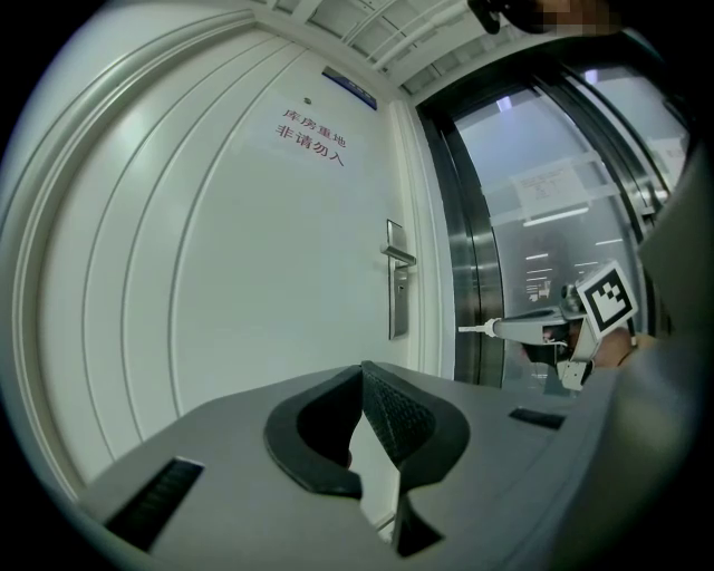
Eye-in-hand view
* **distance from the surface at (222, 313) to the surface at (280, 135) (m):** 0.392
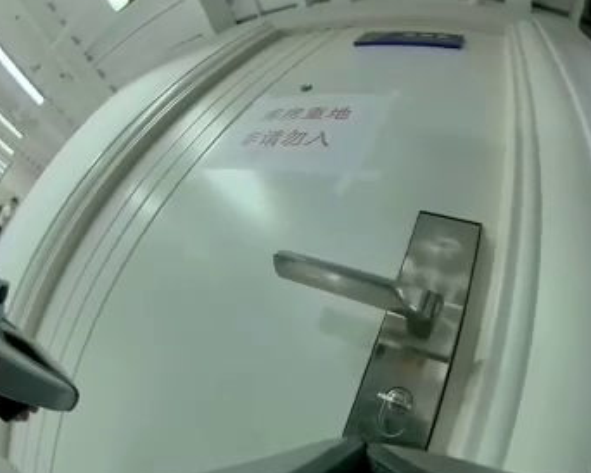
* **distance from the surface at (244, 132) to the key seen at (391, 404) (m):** 0.539
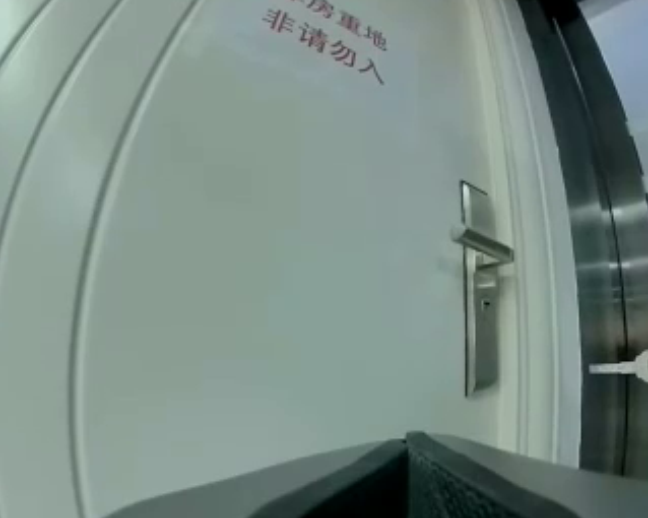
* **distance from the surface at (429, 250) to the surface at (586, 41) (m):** 1.173
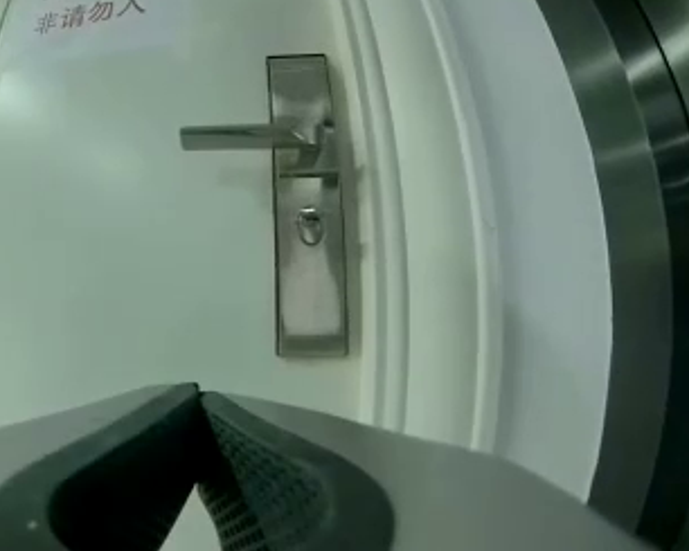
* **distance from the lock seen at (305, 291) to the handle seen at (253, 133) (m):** 0.163
